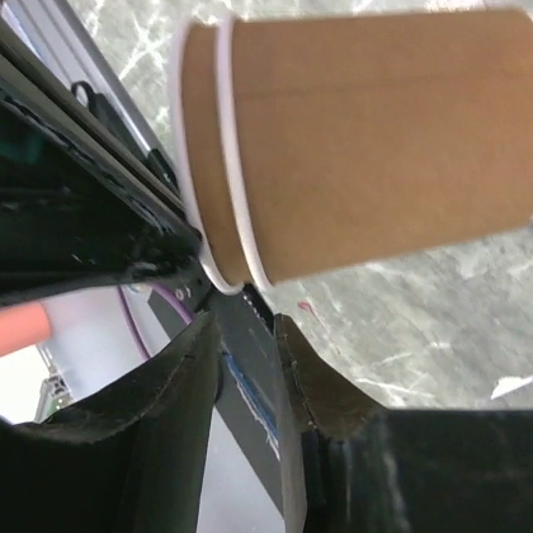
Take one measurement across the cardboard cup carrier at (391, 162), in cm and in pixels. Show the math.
Actual span ≈ 6.4 cm
Opposite edges: (372, 17), (404, 253)
Span in pixels = √((404 - 372)² + (253 - 17)²) = 238 px
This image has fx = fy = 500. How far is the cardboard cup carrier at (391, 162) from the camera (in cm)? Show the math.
Depth = focal length × actual span / span in pixels = 500 × 6.4 / 238 = 13.4 cm
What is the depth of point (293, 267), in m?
0.14
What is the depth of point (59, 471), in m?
0.05
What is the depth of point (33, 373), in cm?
79.5
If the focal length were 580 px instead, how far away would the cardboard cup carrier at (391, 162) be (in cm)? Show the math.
Depth = focal length × actual span / span in pixels = 580 × 6.4 / 238 = 15.6 cm
